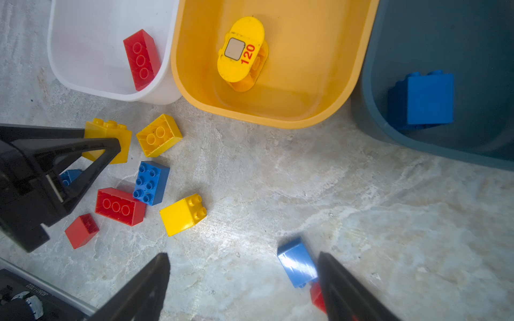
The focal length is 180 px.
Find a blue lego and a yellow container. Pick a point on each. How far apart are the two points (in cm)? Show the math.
Blue lego: at (425, 97), depth: about 15.2 cm
Yellow container: at (278, 121), depth: about 14.8 cm
Offset across the image: about 12.6 cm
Depth offset = 15.2 - 14.8 = 0.4 cm
Straight-line distance = sqrt(offset across the image^2 + depth offset^2) = sqrt(12.6^2 + 0.4^2) = 12.6 cm
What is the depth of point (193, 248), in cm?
24.2
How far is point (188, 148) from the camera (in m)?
0.241
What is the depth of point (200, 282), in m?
0.240
